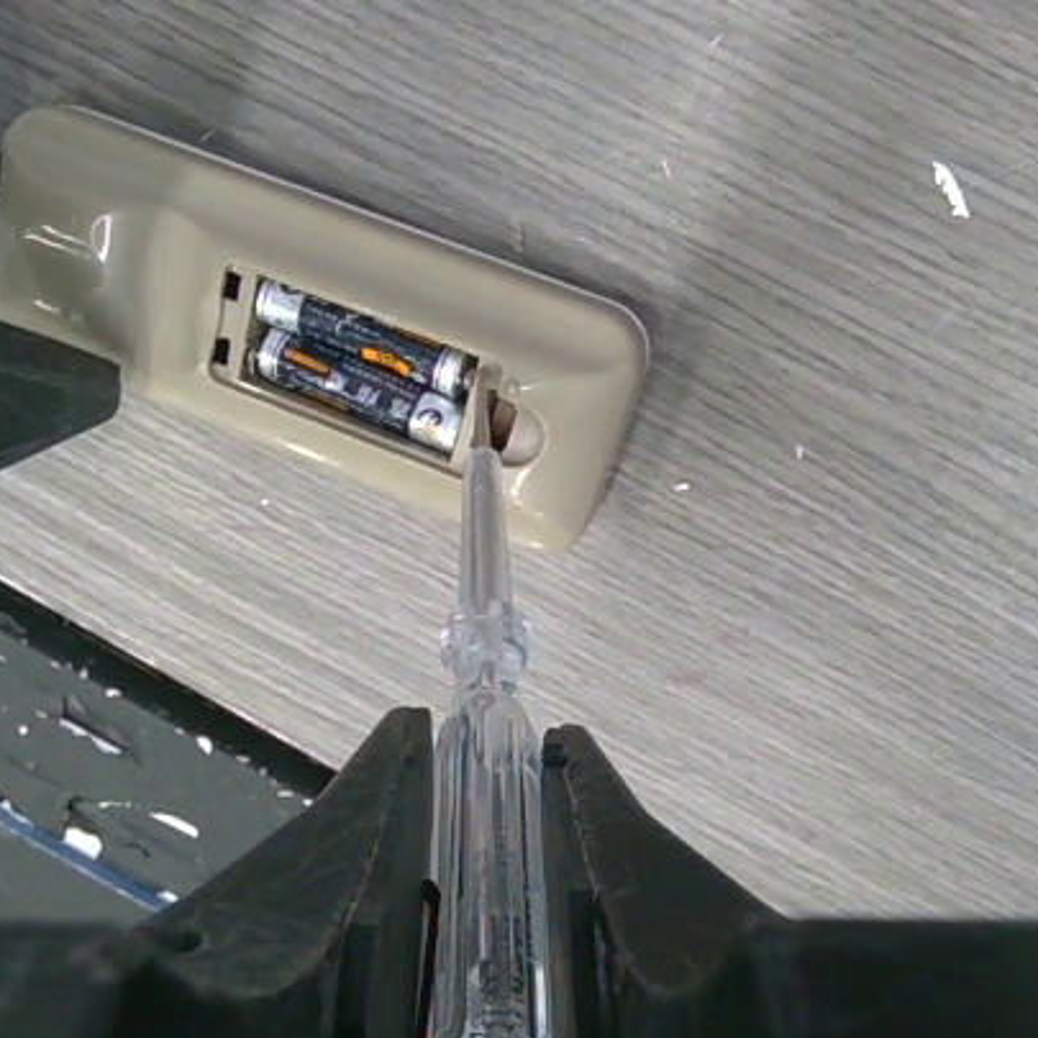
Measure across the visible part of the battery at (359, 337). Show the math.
Real size ≈ 4.2 cm
Edge pixels: (257, 300), (466, 377)
Size in pixels = sqrt((466 - 257)^2 + (377 - 300)^2) = 223 px
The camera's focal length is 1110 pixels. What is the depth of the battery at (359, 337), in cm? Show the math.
Distance from the camera = focal length * real size / size in pixels = 1110 * 4.2 / 223 = 20.9 cm
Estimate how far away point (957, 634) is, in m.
0.217
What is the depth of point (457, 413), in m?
0.205
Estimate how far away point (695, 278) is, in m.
0.203
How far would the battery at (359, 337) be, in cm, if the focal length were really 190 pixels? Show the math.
Distance from the camera = focal length * real size / size in pixels = 190 * 4.2 / 223 = 3.6 cm
